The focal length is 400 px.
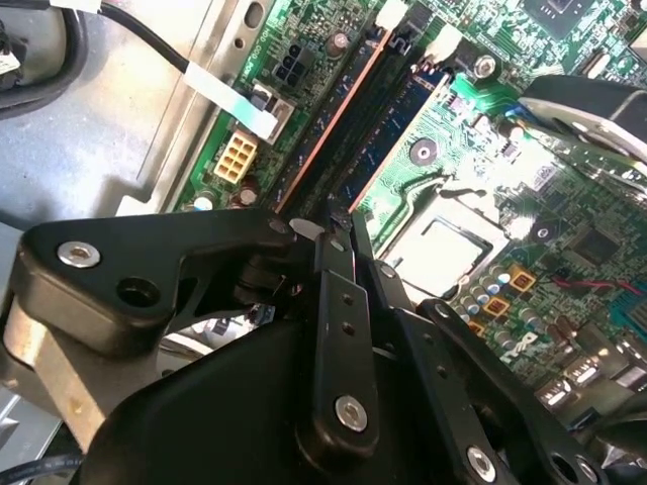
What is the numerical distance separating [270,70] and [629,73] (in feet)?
0.47

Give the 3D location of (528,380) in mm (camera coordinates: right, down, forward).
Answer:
(127, 85, 244)

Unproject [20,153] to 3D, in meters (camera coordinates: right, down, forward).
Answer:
(-0.136, -0.040, 0.178)

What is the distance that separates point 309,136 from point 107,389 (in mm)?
112

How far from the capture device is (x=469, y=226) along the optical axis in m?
0.18

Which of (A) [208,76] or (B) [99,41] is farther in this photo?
(B) [99,41]

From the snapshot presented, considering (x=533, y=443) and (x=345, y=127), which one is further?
(x=345, y=127)

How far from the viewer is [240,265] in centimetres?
10.3

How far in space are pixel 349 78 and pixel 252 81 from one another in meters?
0.04

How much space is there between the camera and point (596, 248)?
0.20 metres

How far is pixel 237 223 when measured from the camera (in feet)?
0.34

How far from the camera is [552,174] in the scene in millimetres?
178

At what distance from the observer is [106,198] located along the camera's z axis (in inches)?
7.46

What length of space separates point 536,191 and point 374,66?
0.315 ft

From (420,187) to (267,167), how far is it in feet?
0.22

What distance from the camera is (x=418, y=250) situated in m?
0.19

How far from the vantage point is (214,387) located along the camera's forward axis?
64mm

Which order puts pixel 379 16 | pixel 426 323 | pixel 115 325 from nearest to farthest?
pixel 115 325, pixel 426 323, pixel 379 16

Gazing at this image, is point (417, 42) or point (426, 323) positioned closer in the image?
point (426, 323)

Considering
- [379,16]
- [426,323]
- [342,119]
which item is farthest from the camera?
[342,119]

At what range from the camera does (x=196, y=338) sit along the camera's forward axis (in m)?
0.22

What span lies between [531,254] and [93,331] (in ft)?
0.64

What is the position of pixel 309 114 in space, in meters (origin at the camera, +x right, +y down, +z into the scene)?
(-0.005, -0.050, 0.156)
